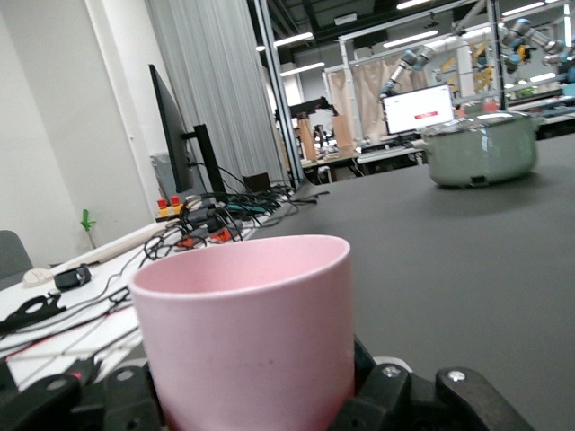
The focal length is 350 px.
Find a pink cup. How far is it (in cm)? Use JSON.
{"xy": [246, 322], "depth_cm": 8.1}
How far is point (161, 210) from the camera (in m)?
1.631
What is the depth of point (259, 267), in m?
0.147
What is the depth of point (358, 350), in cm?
13.5
